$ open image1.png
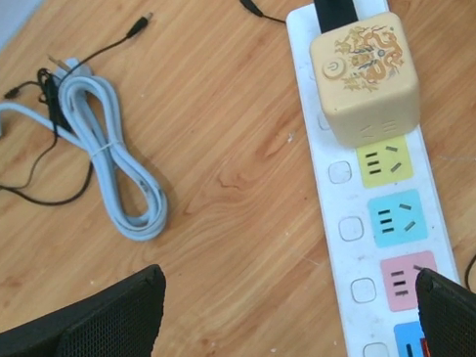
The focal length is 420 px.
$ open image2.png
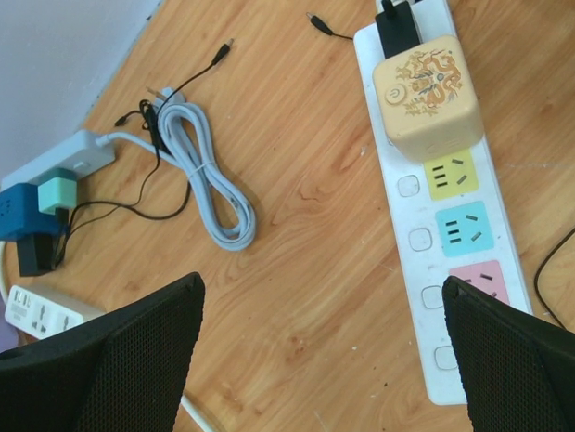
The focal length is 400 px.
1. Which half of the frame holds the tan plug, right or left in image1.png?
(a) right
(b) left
a
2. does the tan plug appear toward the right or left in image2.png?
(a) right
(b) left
a
